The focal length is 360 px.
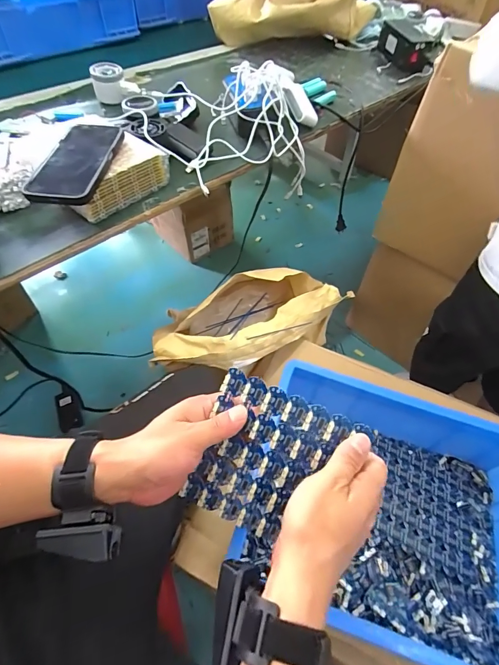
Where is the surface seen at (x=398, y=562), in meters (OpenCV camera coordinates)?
(0.218, 0.327, 0.552)

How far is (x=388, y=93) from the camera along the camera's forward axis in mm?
756

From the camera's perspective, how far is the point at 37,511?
0.351 m

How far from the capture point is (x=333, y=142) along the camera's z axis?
1676 millimetres

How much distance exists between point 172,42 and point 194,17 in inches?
4.43

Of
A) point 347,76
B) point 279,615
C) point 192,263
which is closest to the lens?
point 279,615

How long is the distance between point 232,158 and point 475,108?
45.5 cm

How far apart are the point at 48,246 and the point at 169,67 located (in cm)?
58.1

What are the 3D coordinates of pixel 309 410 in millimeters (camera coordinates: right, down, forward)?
(60, 72, 355)

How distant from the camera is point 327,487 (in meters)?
0.306

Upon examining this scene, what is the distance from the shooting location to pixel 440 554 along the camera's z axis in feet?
1.793

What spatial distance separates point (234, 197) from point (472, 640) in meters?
1.681

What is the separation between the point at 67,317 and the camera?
4.315 ft

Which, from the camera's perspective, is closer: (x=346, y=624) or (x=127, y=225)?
(x=346, y=624)

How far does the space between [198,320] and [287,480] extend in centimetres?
46.1

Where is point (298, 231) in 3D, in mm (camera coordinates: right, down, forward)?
(217, -449, 1529)

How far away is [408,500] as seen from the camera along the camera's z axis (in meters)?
0.581

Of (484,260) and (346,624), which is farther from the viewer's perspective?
(484,260)

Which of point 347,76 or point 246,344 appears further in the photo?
point 347,76

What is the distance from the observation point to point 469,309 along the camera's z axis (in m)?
0.671

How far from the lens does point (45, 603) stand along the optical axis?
40.1cm

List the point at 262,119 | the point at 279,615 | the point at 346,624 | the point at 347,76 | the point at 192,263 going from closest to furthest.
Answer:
the point at 279,615, the point at 346,624, the point at 262,119, the point at 347,76, the point at 192,263

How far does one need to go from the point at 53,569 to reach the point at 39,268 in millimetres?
333
